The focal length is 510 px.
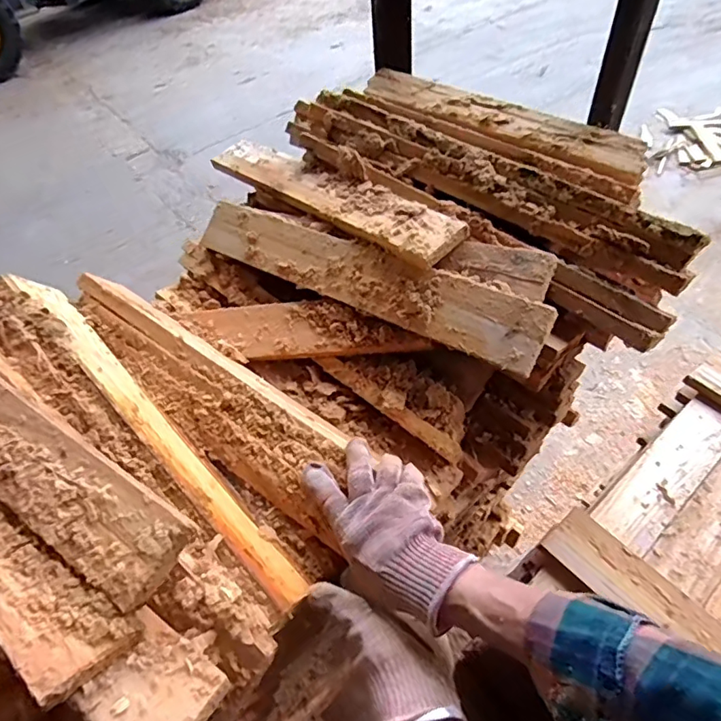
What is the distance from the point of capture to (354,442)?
1.655 feet

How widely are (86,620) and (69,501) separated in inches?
3.62

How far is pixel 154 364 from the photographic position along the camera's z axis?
586 mm

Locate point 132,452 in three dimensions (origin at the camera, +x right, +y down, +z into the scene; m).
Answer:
(-0.211, 0.085, 0.474)

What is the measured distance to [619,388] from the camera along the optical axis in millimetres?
2387

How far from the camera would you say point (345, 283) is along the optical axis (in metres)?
0.62

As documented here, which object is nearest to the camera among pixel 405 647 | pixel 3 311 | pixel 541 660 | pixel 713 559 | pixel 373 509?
pixel 541 660

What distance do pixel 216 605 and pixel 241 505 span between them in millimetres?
117

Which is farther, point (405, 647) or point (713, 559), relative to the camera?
point (713, 559)

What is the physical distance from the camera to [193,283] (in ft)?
2.43

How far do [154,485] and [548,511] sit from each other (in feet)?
6.06

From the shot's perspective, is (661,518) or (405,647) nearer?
(405,647)

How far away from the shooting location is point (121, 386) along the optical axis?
1.768ft

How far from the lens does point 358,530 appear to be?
433 millimetres

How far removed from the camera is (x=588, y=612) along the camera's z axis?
330 millimetres

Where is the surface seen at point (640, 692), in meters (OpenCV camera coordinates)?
(0.158, 0.187, 0.288)

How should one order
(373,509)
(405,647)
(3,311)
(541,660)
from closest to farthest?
(541,660) → (405,647) → (373,509) → (3,311)

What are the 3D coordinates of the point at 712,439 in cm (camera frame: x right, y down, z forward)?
(49.1, 11.0, 71.2)

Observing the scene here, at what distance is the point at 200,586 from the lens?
399 mm

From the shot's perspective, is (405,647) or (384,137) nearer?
(405,647)

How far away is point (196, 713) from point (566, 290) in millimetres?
504

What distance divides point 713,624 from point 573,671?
355 millimetres

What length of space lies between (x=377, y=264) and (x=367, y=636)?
388 millimetres
